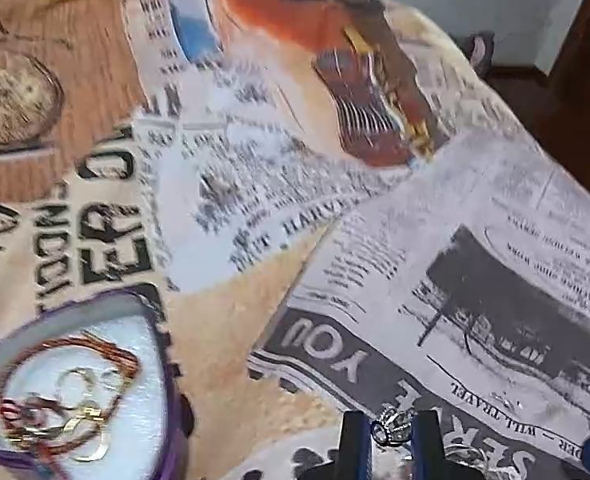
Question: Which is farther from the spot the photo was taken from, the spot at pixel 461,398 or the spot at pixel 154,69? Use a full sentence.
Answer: Looking at the spot at pixel 461,398 and the spot at pixel 154,69, the one further back is the spot at pixel 154,69.

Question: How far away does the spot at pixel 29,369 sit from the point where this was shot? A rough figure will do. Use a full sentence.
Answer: From where the picture was taken, the spot at pixel 29,369 is about 0.19 m away.

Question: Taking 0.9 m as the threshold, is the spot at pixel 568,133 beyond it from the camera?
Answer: yes

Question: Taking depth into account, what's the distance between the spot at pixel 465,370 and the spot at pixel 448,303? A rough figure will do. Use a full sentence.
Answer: The distance from the spot at pixel 465,370 to the spot at pixel 448,303 is 0.04 m.

